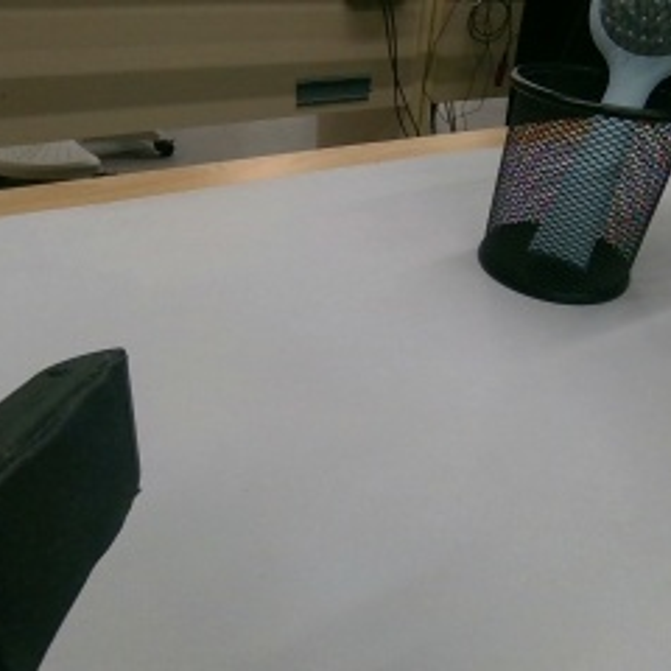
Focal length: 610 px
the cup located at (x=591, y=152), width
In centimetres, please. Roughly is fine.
approx. 8 centimetres

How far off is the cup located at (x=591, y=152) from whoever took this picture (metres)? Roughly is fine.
approx. 0.27 metres

